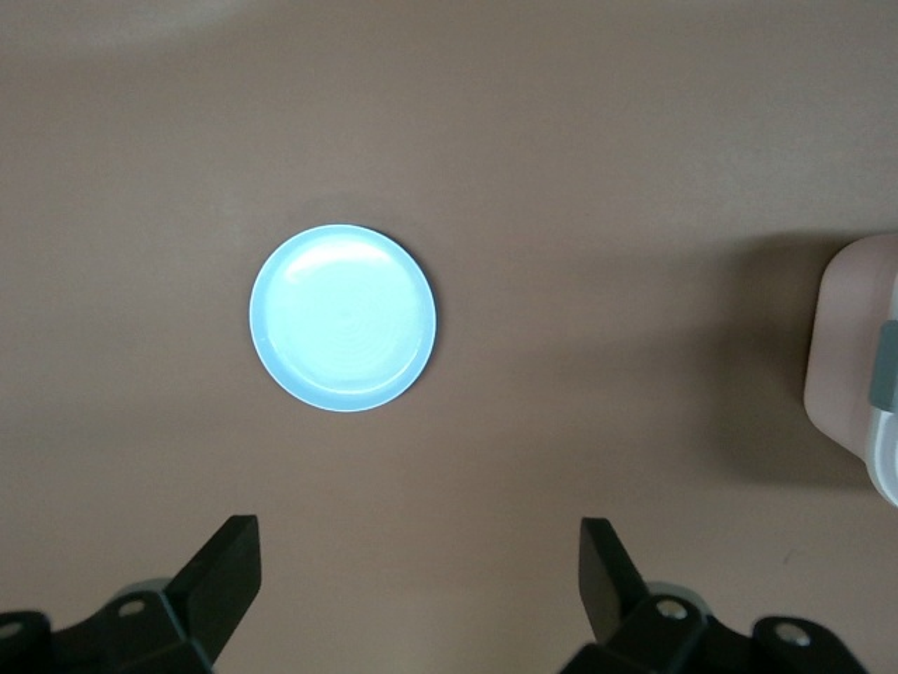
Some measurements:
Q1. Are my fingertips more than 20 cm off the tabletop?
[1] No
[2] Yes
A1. 2

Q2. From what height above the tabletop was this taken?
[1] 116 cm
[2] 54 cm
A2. 2

